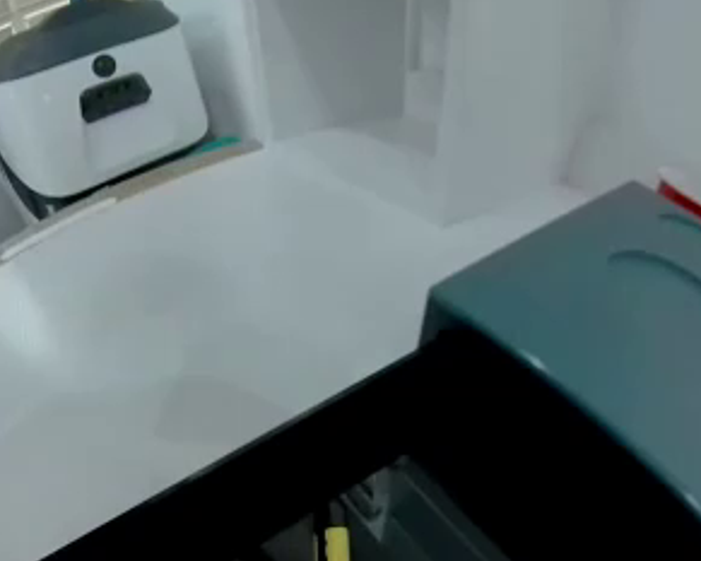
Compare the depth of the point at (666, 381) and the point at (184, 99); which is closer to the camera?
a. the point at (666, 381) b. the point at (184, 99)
a. the point at (666, 381)
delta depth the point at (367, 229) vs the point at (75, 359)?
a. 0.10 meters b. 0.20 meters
a. 0.10 meters
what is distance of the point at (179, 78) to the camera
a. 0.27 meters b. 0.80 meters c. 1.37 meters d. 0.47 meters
b. 0.80 meters
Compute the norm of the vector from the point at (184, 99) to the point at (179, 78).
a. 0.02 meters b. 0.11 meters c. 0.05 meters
c. 0.05 meters
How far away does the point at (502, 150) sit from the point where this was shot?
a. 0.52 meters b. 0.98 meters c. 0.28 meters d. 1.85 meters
c. 0.28 meters
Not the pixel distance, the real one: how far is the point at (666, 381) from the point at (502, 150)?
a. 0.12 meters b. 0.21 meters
b. 0.21 meters
